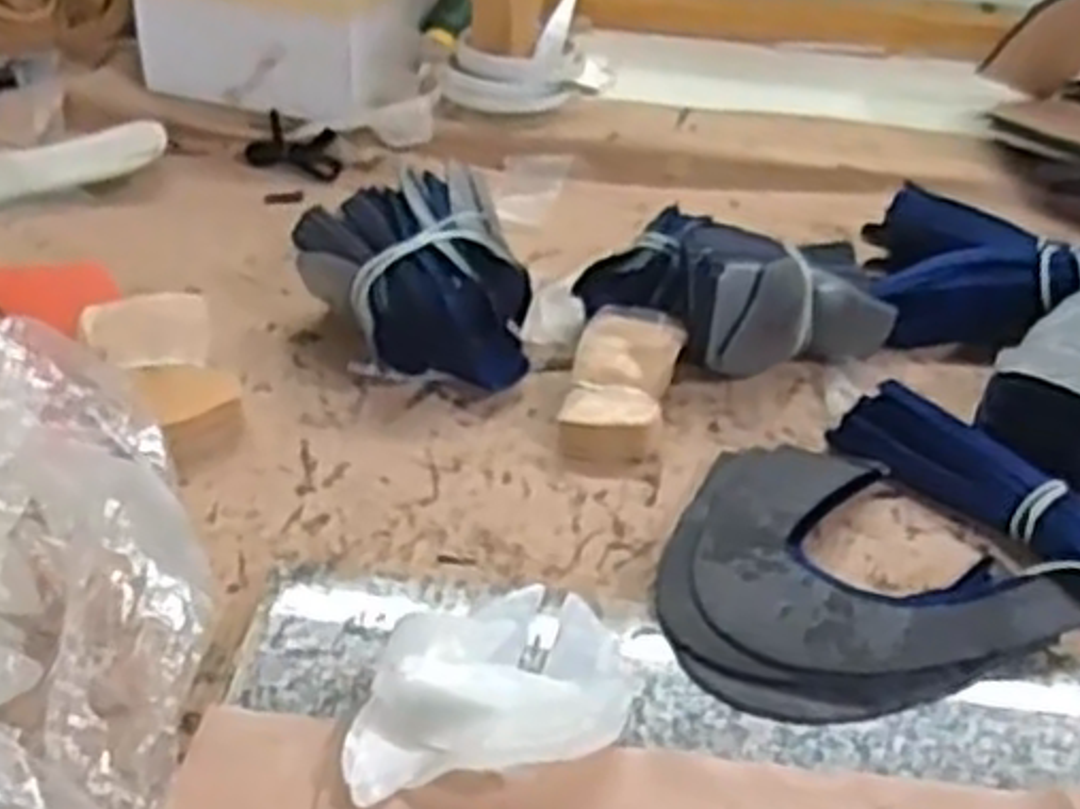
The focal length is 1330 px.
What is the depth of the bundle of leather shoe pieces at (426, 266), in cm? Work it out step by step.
Edge pixels: (300, 276), (530, 276)
Actual size ≈ 12.6 cm
Apparent size = 530 - 300 = 230 px
Distance from the camera = focal length · actual size / apparent size = 1330 · 12.6 / 230 = 72.9 cm
